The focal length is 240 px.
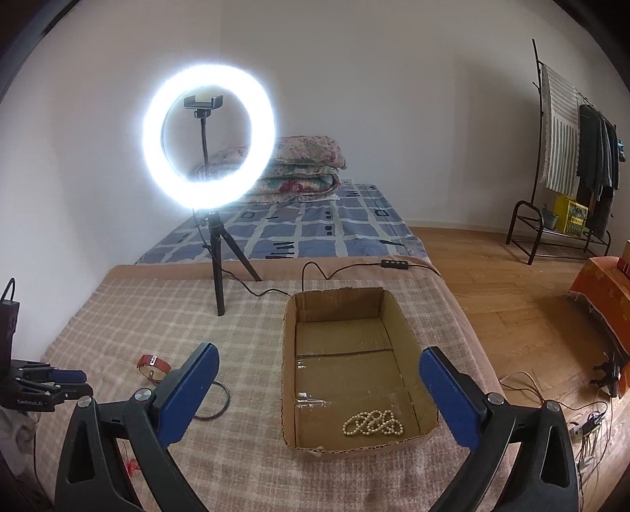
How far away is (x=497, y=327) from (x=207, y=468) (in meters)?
1.072

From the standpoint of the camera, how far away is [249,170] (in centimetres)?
36.4

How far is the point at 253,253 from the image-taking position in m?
0.718

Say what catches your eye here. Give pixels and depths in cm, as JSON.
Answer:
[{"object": "cardboard box", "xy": [289, 355], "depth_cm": 32.6}]

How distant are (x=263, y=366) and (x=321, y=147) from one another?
3.174ft

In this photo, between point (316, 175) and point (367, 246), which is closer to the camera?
point (367, 246)

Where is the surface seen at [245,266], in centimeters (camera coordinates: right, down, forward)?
(-15.9, -1.7, 52.9)

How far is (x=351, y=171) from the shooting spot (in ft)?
5.028

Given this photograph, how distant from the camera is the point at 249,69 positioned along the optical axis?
1.157 metres

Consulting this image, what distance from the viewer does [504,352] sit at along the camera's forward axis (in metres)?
0.684

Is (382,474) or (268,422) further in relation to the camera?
(268,422)

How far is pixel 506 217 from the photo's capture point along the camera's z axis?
155.8 cm

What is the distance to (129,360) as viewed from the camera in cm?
33.7

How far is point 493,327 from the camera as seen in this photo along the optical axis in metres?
0.801

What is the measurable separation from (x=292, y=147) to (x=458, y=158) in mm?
1225

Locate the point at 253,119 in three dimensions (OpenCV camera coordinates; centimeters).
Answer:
(-9.7, -23.7, 31.0)

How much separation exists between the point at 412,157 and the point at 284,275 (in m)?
1.389

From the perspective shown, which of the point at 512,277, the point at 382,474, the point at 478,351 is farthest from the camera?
the point at 512,277
